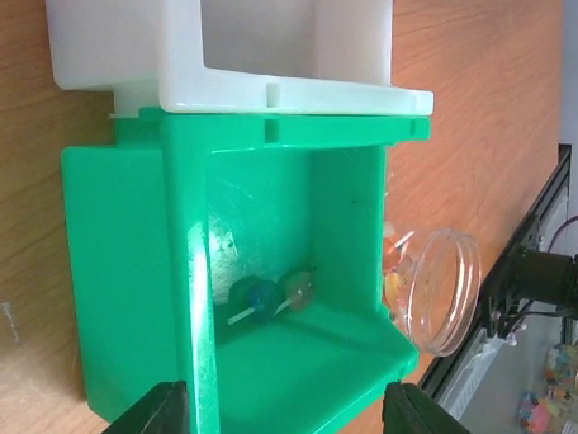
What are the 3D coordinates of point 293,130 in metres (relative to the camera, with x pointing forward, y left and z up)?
(0.150, -0.001, 0.026)

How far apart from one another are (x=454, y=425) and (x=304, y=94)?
0.353 feet

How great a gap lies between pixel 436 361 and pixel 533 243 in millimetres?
287

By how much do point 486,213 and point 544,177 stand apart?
244 mm

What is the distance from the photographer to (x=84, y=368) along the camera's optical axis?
18.6 cm

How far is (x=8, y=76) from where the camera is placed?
16.0cm

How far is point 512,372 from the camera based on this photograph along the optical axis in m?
0.717

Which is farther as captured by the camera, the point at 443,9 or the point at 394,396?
the point at 443,9

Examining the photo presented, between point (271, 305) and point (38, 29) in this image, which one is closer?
point (38, 29)

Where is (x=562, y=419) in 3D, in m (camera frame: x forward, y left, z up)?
(0.791, -0.445, -0.329)

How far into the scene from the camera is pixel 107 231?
15.7cm

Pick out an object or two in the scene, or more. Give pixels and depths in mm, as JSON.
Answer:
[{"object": "green bin", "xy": [132, 296], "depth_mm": 152}]

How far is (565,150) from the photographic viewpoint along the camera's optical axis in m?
0.817

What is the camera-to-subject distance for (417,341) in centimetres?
30.4

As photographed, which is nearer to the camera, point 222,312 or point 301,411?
point 301,411

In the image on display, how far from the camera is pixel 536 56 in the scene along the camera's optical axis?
61.5cm

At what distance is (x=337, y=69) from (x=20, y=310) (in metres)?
0.193

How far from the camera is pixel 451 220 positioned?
0.466 m
